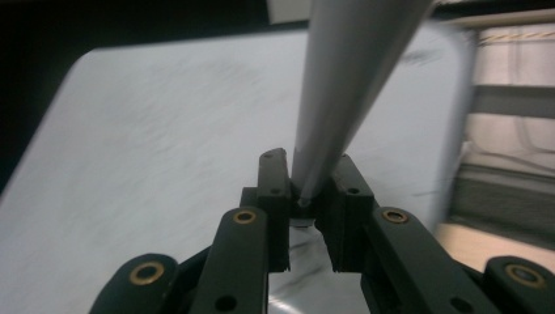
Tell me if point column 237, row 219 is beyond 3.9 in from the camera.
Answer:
no
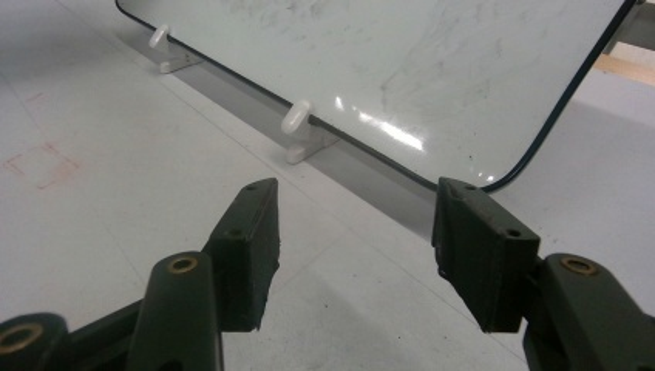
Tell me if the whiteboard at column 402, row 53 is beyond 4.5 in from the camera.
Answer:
yes
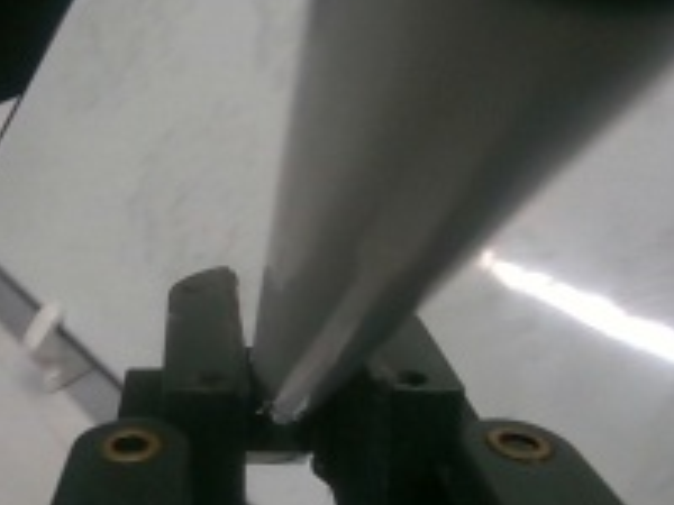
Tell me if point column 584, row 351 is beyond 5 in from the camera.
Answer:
yes
